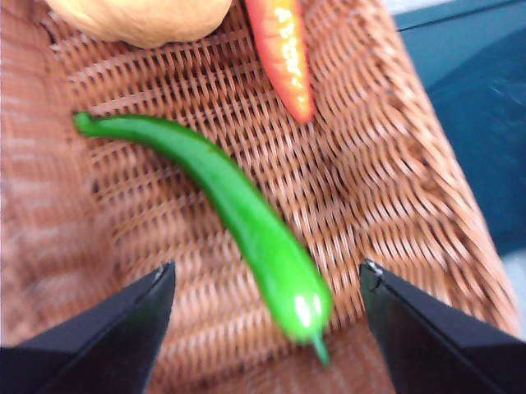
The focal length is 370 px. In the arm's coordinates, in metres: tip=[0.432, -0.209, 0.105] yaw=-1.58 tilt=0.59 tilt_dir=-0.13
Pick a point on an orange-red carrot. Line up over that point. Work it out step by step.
Orange-red carrot: pixel (283, 51)
Spot straight below the gripper: (262, 275)
Gap right in the picture ~ 0.012 m
Gap up in the picture ~ 0.116 m
Picture right, in the arm's axes = (cos(yaw), sin(yaw)) = (cos(-1.58), sin(-1.58)) = (-0.009, -1.000)
Picture up, in the arm's axes = (-sin(yaw), cos(yaw)) = (1.000, -0.009)
Move = gap right * picture right + gap up * picture up = 0.012 * (-0.009, -1.000) + 0.116 * (1.000, -0.009) = (0.116, -0.013) m
Target = tip + move = (0.432, -0.209) + (0.116, -0.013) = (0.548, -0.222) m
Distance to move = sqrt(0.116**2 + (-0.013)**2) = 0.117 m
Lined up already (within 0.02 m)? 0.117 >= 0.02, so no
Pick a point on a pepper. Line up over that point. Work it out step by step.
Pepper: pixel (219, 188)
Spot straight below the gripper: (262, 275)
Gap right in the picture ~ -0.021 m
Gap up in the picture ~ 0.043 m
Picture right, in the arm's axes = (cos(yaw), sin(yaw)) = (cos(-1.58), sin(-1.58)) = (-0.009, -1.000)
Picture up, in the arm's axes = (-sin(yaw), cos(yaw)) = (1.000, -0.009)
Move = gap right * picture right + gap up * picture up = -0.021 * (-0.009, -1.000) + 0.043 * (1.000, -0.009) = (0.043, 0.021) m
Target = tip + move = (0.432, -0.209) + (0.043, 0.021) = (0.475, -0.188) m
Distance to move = sqrt(0.043**2 + 0.021**2) = 0.048 m
Lined up already (within 0.02 m)? 0.048 >= 0.02, so no
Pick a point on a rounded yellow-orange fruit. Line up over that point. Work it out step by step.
Rounded yellow-orange fruit: pixel (145, 18)
Spot straight below the gripper: (262, 275)
Gap right in the picture ~ -0.057 m
Gap up in the picture ~ 0.123 m
Picture right, in the arm's axes = (cos(yaw), sin(yaw)) = (cos(-1.58), sin(-1.58)) = (-0.009, -1.000)
Picture up, in the arm's axes = (-sin(yaw), cos(yaw)) = (1.000, -0.009)
Move = gap right * picture right + gap up * picture up = -0.057 * (-0.009, -1.000) + 0.123 * (1.000, -0.009) = (0.124, 0.056) m
Target = tip + move = (0.432, -0.209) + (0.124, 0.056) = (0.556, -0.153) m
Distance to move = sqrt(0.124**2 + 0.056**2) = 0.136 m
Lined up already (within 0.02 m)? 0.136 >= 0.02, so no
